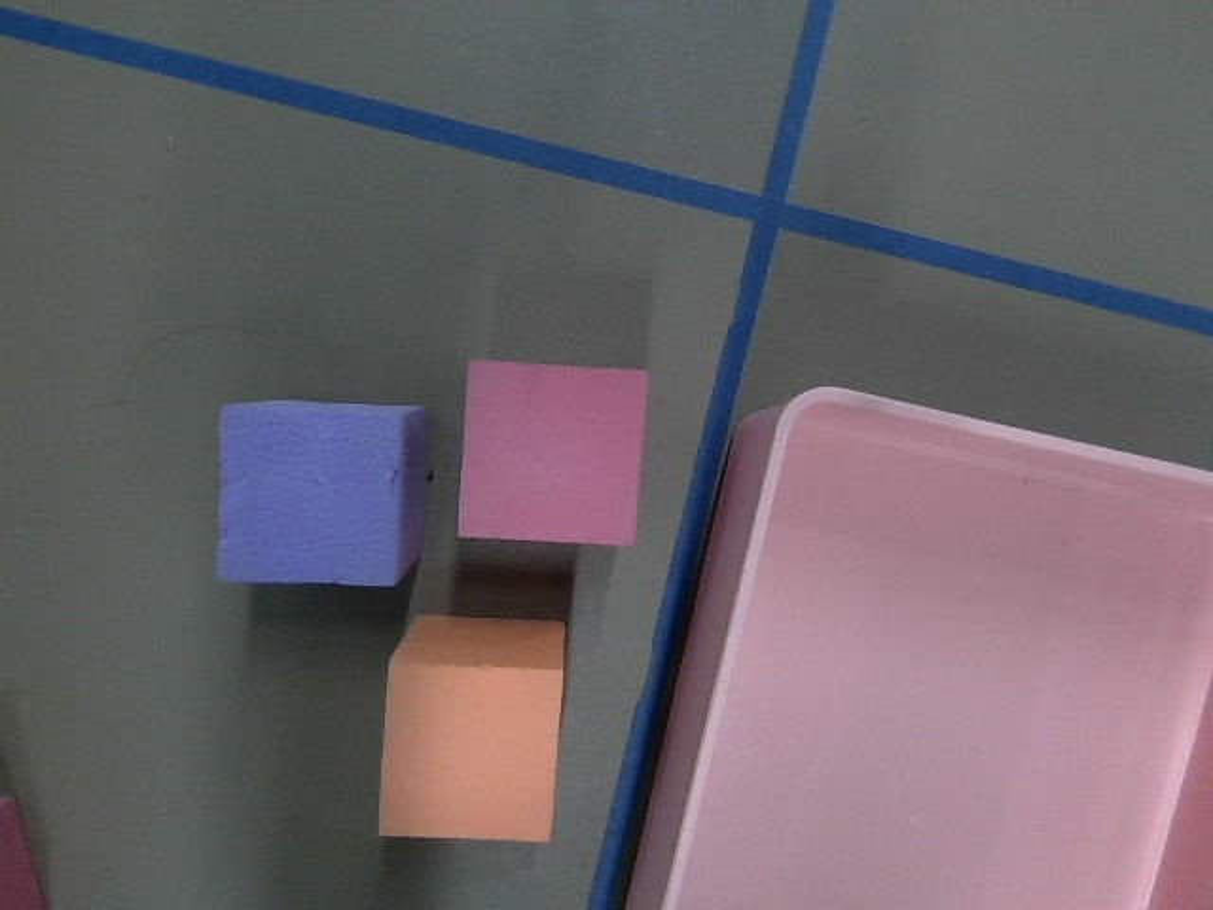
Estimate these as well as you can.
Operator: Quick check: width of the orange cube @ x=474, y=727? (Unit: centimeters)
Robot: 5.9 centimeters
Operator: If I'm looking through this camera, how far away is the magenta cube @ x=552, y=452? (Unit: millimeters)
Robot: 292 millimeters
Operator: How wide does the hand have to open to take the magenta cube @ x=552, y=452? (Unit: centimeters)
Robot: 6.0 centimeters
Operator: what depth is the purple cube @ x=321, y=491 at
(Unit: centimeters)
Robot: 28.8 centimeters
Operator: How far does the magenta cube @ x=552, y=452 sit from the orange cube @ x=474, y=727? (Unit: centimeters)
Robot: 9.7 centimeters
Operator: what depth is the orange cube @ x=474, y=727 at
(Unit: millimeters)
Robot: 298 millimeters
